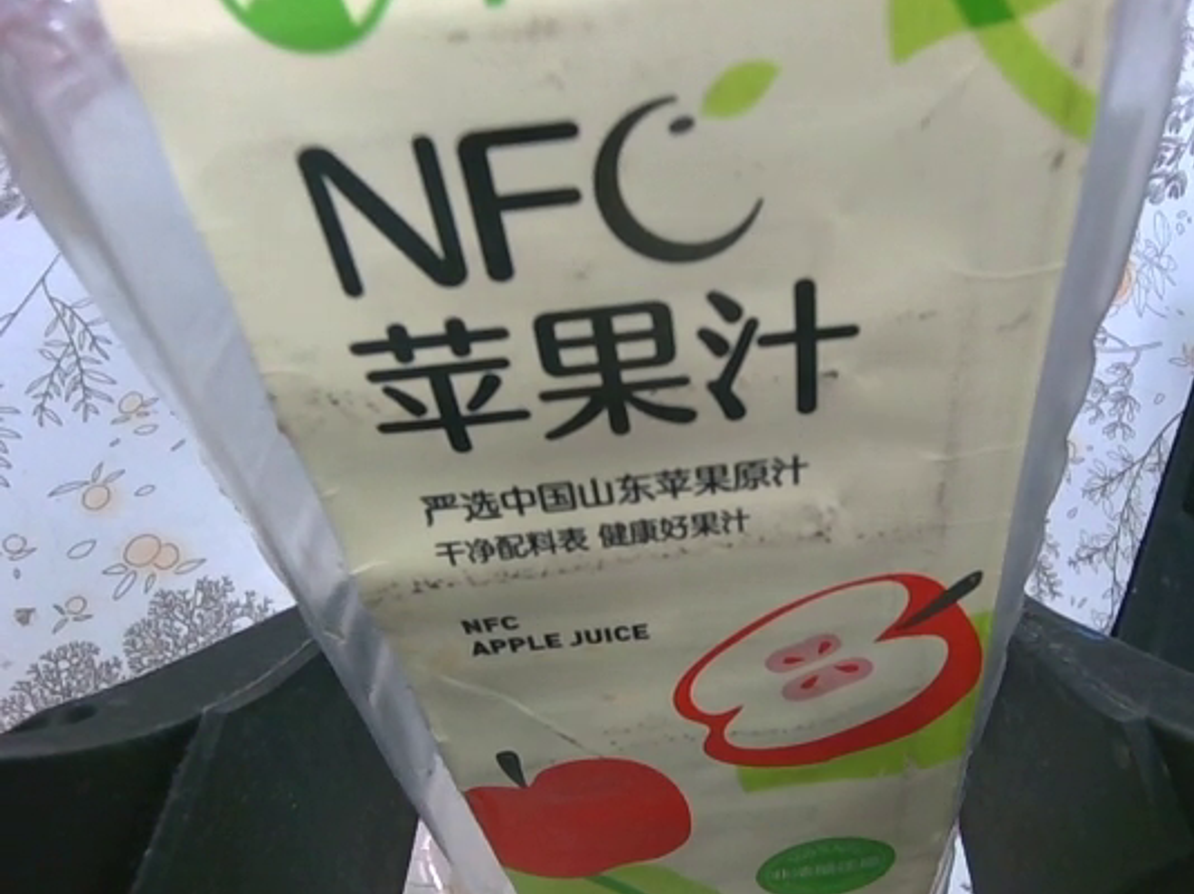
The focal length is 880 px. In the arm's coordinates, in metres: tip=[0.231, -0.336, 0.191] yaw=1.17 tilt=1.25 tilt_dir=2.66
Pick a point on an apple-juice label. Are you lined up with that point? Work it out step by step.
Apple-juice label: pixel (638, 233)
Where the gripper would land if lowered vertically: (689, 560)
Offset right in the image: about -0.025 m
Offset up in the image: about -0.005 m, after correcting for the viewing angle (in raw pixels, the point is above the landing spot)
Image right, in the arm's axes = (cos(yaw), sin(yaw)) = (cos(1.17), sin(1.17)) = (0.390, 0.921)
Image up, in the arm's axes = (-sin(yaw), cos(yaw)) = (-0.921, 0.390)
Move = offset right * image right + offset up * image up = -0.025 * (0.390, 0.921) + (-0.005) * (-0.921, 0.390) = (-0.005, -0.025) m
Target = tip + move = (0.231, -0.336) + (-0.005, -0.025) = (0.226, -0.361) m
Length of the move = sqrt((-0.005)^2 + (-0.025)^2) = 0.025 m
Lined up (within 0.02 m)? 0.025 >= 0.02, so no
